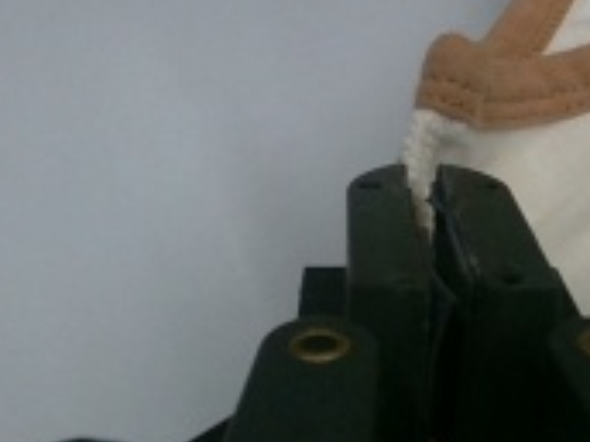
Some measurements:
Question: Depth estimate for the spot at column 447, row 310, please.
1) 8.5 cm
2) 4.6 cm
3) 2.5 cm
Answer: 1)

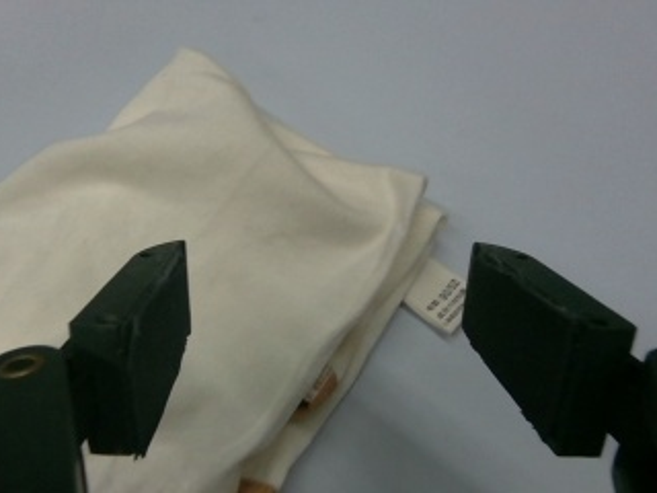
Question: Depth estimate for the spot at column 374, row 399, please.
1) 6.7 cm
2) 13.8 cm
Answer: 2)

